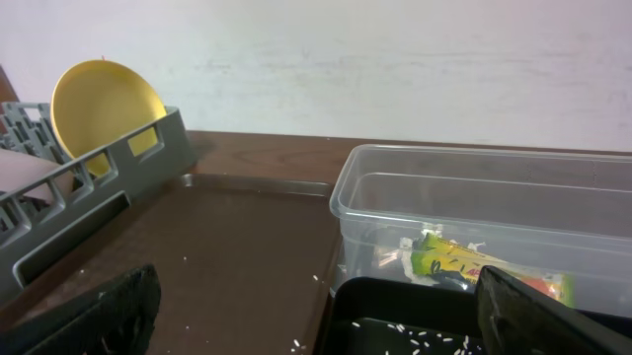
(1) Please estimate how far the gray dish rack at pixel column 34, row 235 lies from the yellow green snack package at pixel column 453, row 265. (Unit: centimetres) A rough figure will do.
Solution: 42 centimetres
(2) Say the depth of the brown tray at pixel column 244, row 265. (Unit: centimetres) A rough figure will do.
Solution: 34 centimetres
